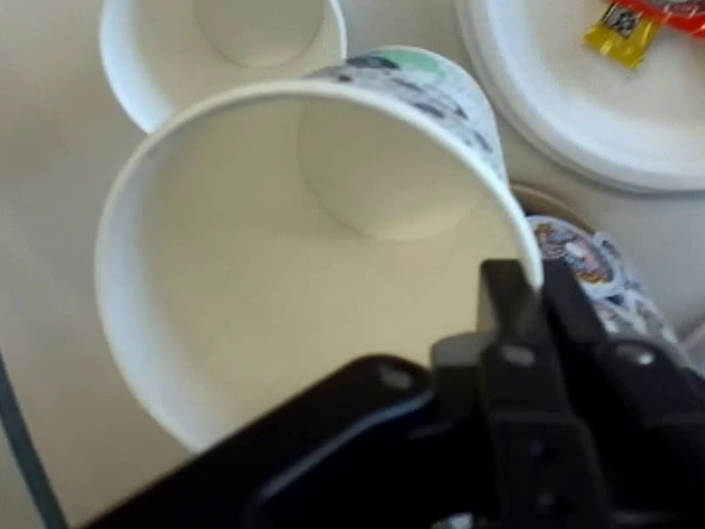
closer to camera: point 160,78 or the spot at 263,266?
spot at 263,266
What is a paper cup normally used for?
Holding drinks.
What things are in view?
Paper cups, a white plate with yellow and red wrapped items on it, something covered in stickers, and a black gripper are in view.
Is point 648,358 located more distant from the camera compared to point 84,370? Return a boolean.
False
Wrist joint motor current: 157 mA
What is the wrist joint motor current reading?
157 mA.
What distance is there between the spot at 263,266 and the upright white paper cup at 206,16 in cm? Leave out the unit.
21.0
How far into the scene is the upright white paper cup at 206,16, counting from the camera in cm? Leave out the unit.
40.9
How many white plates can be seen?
There is one white plate.
